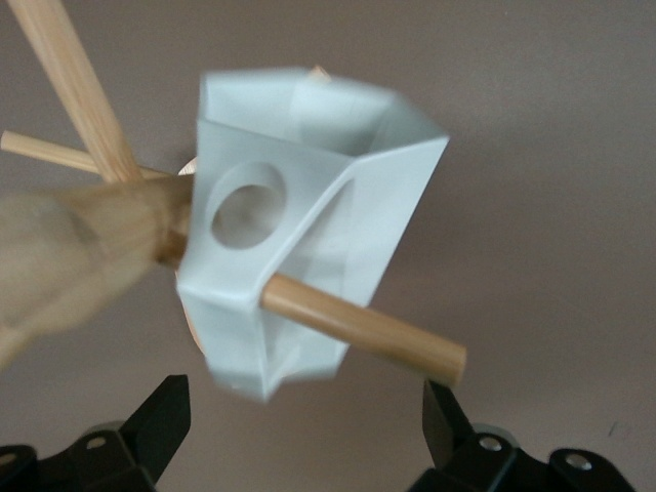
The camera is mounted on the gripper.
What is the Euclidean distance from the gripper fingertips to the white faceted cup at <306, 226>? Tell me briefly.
The separation between the fingertips and the white faceted cup at <306, 226> measures 9.3 cm.

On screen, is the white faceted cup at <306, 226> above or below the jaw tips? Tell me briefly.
In the picture, the white faceted cup at <306, 226> is above the jaw tips.

